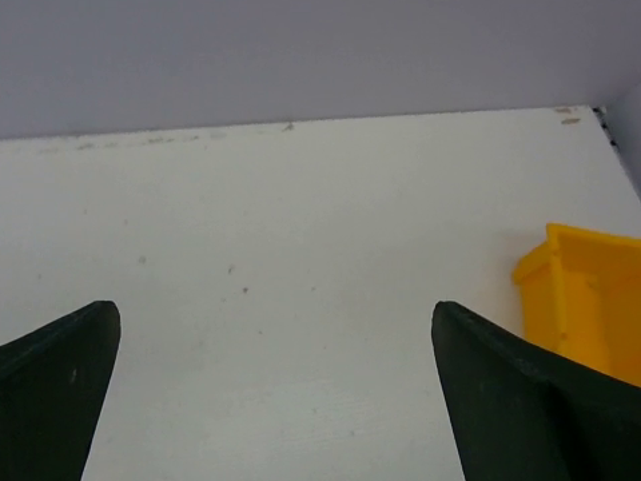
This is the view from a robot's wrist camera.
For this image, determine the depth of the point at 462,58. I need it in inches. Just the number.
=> 23.5
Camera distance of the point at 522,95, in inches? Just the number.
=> 27.0
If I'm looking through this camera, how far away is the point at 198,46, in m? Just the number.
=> 0.499
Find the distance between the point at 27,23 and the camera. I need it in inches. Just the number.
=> 16.7
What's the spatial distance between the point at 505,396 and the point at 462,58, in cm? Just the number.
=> 56.6
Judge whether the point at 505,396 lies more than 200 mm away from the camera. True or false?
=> false
